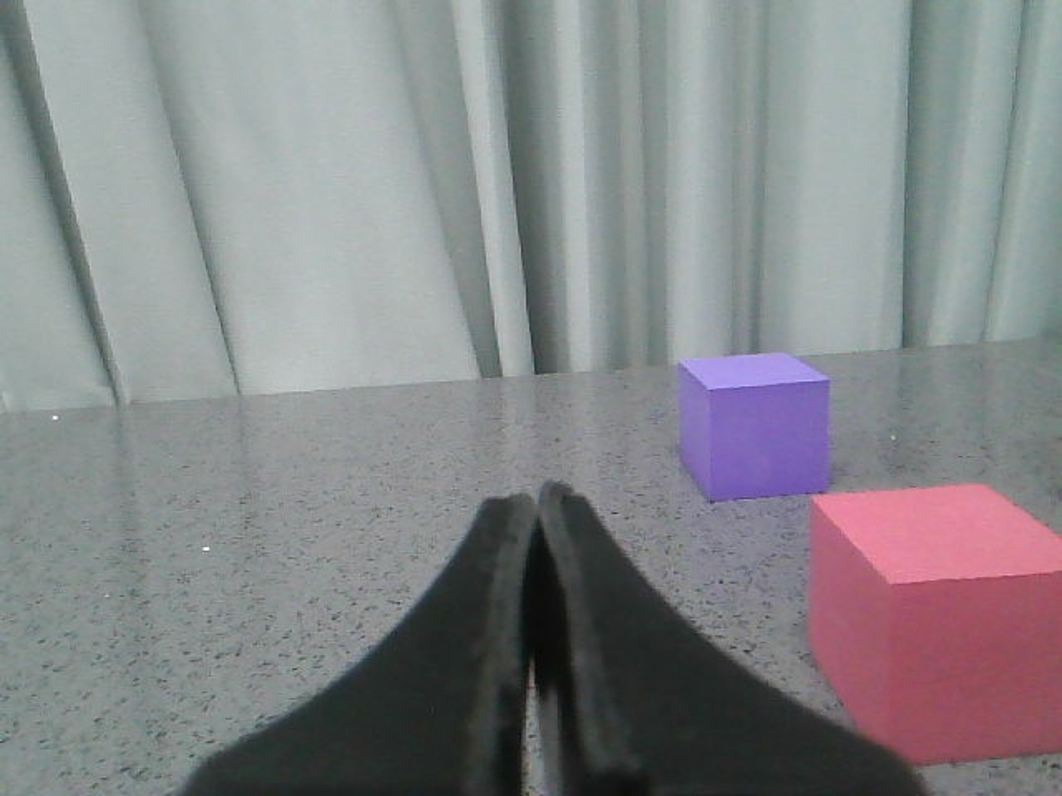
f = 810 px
If I push the purple block at (754, 413) from its left side, will it move toward the centre or away from the centre of the photo?
Answer:
away from the centre
Facing the lens head-on, would the purple block at (754, 413) be off to your right or left?
Answer:
left
